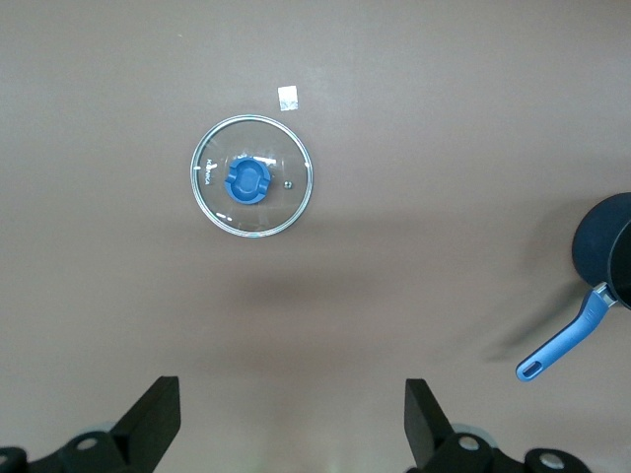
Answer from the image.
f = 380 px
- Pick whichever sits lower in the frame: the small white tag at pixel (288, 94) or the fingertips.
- The fingertips are lower in the frame.
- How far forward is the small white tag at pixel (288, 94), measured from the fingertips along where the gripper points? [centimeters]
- 37.8 centimeters along the approach axis.
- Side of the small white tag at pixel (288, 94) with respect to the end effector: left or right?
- Looks like left.
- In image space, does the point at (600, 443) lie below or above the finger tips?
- The point at (600, 443) appears below the finger tips in the image.
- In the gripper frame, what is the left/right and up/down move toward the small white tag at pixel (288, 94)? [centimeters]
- Move the gripper 3.2 centimeters to the left and 23.0 centimeters up.
